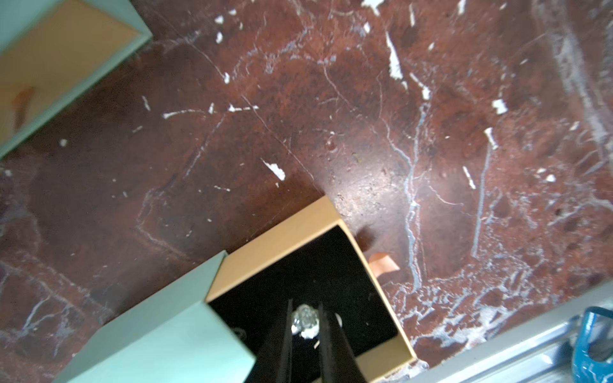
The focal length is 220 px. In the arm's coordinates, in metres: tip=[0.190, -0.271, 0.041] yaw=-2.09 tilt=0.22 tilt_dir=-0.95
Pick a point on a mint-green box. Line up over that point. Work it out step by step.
Mint-green box: pixel (169, 341)
Spot straight below the gripper: (305, 312)
Error right in the image ≈ -0.057 m
Error up in the image ≈ -0.006 m
Image right, in the arm's axes = (cos(yaw), sin(yaw)) = (cos(-2.09), sin(-2.09)) = (-0.496, -0.868)
Image up, in the arm's axes = (-sin(yaw), cos(yaw)) = (0.868, -0.496)
Move = error right × image right + error up × image up = -0.057 × (-0.496, -0.868) + (-0.006) × (0.868, -0.496) = (0.023, 0.052) m
Target = tip + move = (0.190, -0.271) + (0.023, 0.052) = (0.213, -0.219) m
Length of the move = √(0.023² + 0.052²) = 0.057 m
Lined up before the move (within 0.02 m)? 0.057 ≥ 0.02, so no
